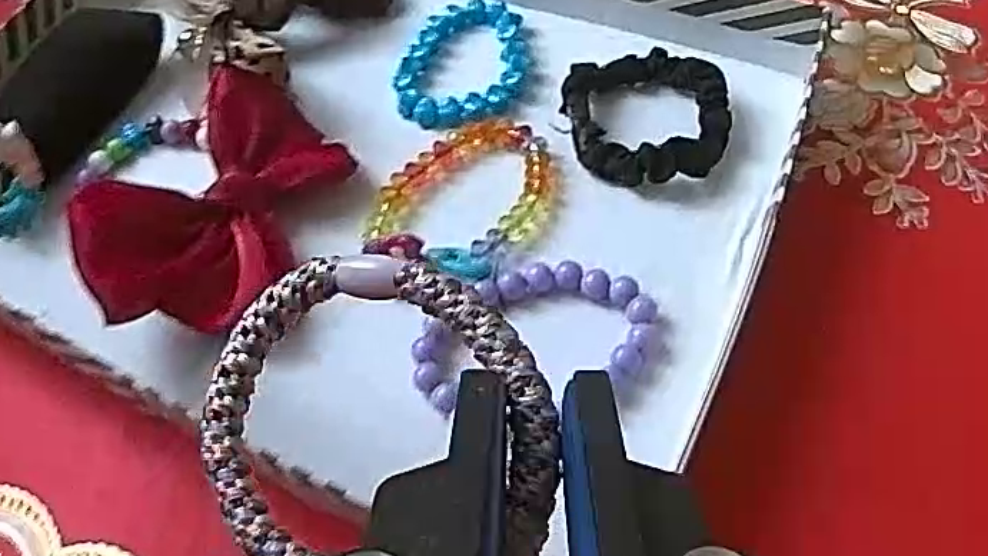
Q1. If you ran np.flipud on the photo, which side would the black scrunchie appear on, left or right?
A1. right

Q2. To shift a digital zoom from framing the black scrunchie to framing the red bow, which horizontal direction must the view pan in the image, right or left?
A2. left

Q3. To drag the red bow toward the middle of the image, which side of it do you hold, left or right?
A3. right

